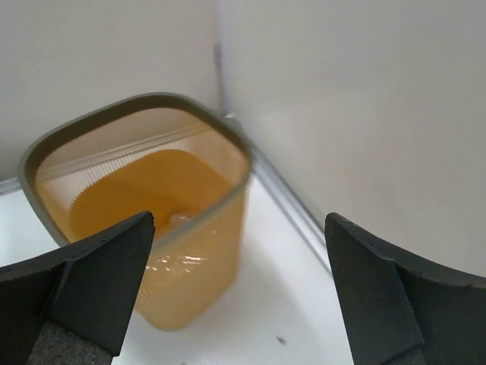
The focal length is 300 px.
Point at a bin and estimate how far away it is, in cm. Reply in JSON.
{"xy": [154, 152], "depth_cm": 51.5}
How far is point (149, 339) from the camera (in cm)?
49.7
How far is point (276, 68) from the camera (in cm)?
59.6
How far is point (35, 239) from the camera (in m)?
0.621
